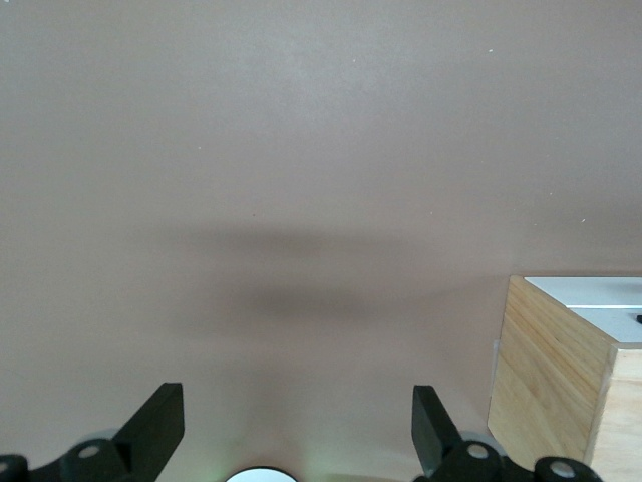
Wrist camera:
[request] Is the surface at column 113, row 336 more than 100 cm from where the picture was taken? Return a boolean.
[reply] False
[request] I need to know: is the surface at column 107, row 43 nearer the camera than the surface at column 18, row 272 is? Return a boolean.
[reply] True
[request] What distance is the surface at column 590, row 260 from the camera at? In centimeters, please.
[reply] 54.9 cm
[request] does the surface at column 84, row 240 sit further than 70 cm away from the lens
Return a boolean.
[reply] False
